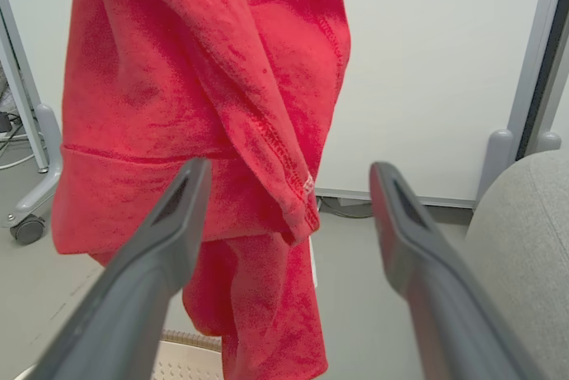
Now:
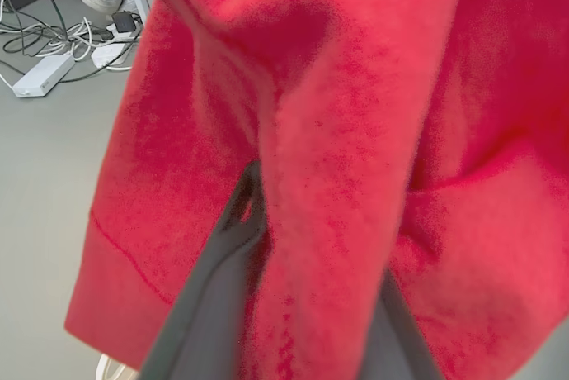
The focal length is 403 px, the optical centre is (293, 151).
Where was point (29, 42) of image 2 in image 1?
out of view
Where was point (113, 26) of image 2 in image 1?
out of view
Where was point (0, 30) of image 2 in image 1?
out of view
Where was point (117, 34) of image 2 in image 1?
out of view
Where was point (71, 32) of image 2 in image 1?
out of view
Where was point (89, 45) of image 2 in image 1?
out of view
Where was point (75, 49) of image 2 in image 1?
out of view
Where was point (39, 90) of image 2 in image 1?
out of view
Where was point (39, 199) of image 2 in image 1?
out of view
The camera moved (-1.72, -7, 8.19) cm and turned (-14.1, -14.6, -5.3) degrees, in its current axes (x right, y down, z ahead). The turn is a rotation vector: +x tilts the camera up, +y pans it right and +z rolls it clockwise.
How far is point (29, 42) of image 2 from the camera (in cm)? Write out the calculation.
Match in image 1: out of view, so can't triangulate
Depth by eye: about 136.7 cm
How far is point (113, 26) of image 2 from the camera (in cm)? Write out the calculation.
Match in image 1: out of view, so can't triangulate
Depth by eye: about 132.6 cm
